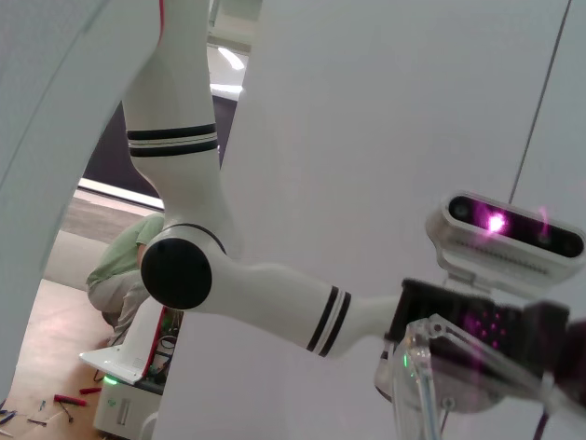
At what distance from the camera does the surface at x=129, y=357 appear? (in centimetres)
187.5
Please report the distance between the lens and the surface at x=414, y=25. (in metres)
0.741
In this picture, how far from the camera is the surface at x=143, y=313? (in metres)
1.953
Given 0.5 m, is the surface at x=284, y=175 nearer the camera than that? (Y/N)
N.
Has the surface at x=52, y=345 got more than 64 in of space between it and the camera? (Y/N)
Y.
